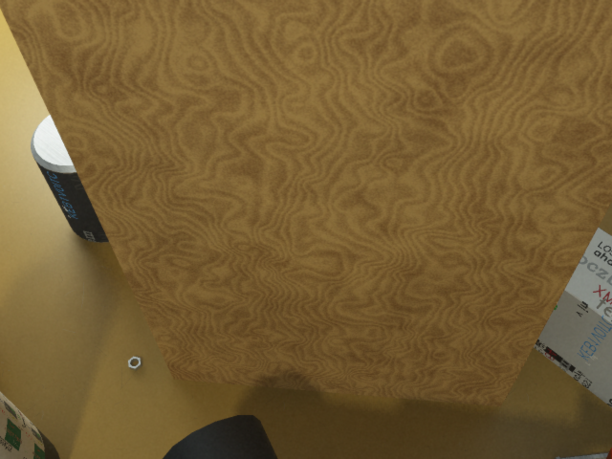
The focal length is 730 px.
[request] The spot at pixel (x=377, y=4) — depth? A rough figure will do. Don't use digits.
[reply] ten inches
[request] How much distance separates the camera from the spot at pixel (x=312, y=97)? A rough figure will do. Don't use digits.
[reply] twelve inches
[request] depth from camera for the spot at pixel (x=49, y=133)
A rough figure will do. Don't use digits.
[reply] twenty-three inches
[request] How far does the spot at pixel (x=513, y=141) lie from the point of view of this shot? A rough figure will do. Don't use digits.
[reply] twelve inches
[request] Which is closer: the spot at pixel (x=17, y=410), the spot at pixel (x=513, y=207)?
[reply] the spot at pixel (x=513, y=207)
